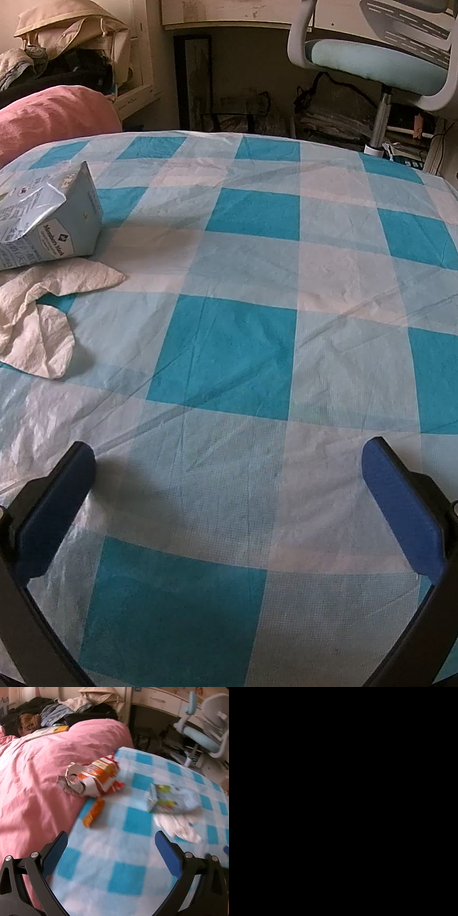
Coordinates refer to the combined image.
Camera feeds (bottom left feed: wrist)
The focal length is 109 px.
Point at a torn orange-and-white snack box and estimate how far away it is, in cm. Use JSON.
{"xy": [92, 778], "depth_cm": 19.5}
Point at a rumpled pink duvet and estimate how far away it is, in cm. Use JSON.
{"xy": [23, 785], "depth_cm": 17.5}
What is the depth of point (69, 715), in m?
0.431
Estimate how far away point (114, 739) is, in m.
0.362
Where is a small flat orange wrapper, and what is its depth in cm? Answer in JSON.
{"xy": [93, 812], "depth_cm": 18.6}
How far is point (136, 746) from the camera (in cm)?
111.5
